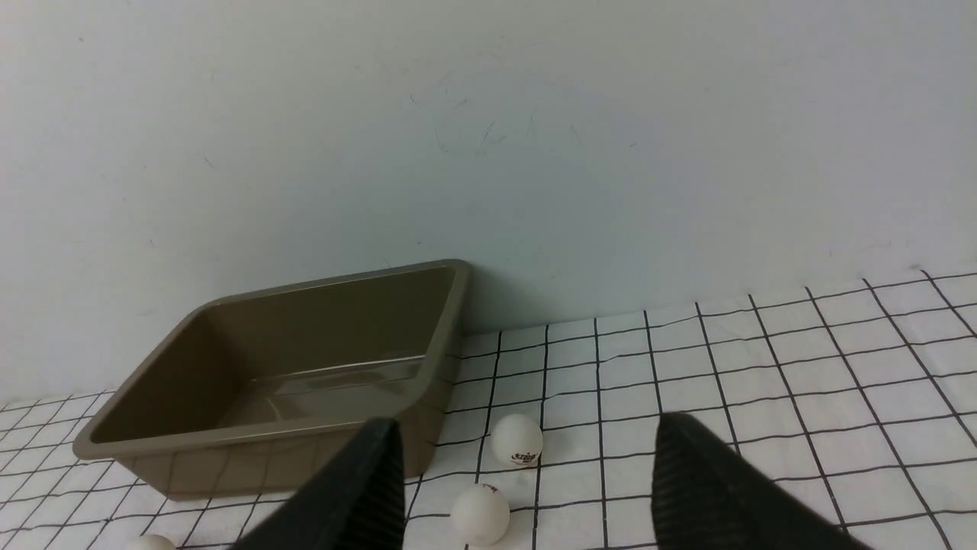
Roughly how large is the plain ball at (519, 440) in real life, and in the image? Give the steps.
Physical size ≈ 4.0 cm
Edge pixels: (491, 440), (543, 440)
Size in the image = 543 − 491 = 52 px
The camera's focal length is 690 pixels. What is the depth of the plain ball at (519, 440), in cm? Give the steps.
Distance = focal length × physical size ÷ size in the image = 690 × 4.0 ÷ 52 = 53.1 cm
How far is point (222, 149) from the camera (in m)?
0.649
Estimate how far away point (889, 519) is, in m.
0.418
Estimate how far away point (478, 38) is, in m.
0.563
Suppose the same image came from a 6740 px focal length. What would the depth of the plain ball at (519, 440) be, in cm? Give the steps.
Distance = focal length × physical size ÷ size in the image = 6740 × 4.0 ÷ 52 = 518.5 cm
